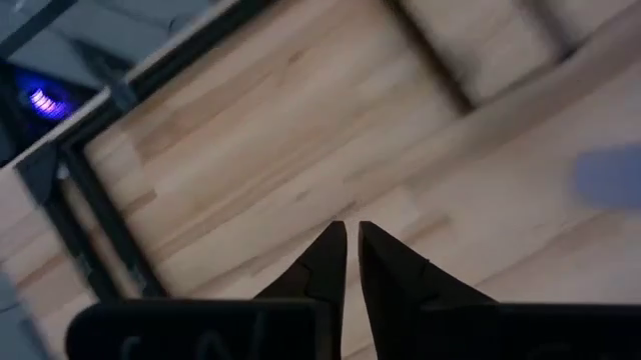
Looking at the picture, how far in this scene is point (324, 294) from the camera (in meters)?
0.061

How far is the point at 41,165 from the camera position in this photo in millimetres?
391

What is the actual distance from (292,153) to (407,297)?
1.049 feet

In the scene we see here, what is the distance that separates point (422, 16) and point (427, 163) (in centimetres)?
14.6

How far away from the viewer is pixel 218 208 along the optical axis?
0.386m

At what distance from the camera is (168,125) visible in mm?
391

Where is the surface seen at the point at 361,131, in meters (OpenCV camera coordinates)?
(0.043, -0.057, 0.361)

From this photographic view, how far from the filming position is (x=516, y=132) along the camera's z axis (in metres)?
0.340

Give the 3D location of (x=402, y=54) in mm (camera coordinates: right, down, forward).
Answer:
(87, -140, 353)

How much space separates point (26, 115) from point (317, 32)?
0.705 meters

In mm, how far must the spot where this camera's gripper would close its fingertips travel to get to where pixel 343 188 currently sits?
257

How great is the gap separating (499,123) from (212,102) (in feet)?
1.055

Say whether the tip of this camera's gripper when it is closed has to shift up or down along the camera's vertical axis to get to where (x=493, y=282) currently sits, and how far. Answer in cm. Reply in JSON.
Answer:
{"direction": "down", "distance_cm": 8.9}

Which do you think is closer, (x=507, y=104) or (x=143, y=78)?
(x=507, y=104)

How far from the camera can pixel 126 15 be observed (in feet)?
1.425

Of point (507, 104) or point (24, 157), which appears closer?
point (507, 104)

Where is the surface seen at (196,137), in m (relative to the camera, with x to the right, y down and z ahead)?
(-0.150, -0.054, 0.387)

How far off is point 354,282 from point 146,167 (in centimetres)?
28.6

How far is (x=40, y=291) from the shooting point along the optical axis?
41.5 centimetres

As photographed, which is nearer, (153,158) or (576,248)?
(576,248)

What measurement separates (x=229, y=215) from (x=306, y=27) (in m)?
0.235

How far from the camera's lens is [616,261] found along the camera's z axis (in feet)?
1.085

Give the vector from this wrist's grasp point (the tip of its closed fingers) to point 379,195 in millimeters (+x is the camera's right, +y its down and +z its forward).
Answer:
(53, -5, 251)

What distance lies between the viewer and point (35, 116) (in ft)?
2.299

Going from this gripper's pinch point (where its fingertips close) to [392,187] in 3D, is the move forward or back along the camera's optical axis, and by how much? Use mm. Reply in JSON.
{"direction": "forward", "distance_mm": 249}
